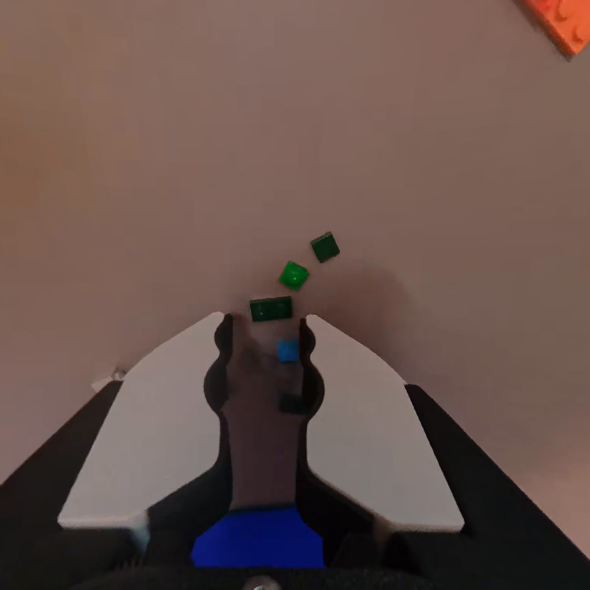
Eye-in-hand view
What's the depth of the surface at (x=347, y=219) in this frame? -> about 135 mm
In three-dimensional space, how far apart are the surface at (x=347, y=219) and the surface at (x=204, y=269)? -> about 54 mm
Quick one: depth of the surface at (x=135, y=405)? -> about 80 mm
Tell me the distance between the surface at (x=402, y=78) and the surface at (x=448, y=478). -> about 110 mm
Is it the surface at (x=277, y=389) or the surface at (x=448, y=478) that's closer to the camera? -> the surface at (x=448, y=478)
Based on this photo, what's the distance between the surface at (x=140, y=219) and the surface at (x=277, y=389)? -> about 89 mm
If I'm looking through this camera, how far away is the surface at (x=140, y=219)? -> about 127 mm
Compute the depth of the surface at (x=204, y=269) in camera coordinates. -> about 136 mm
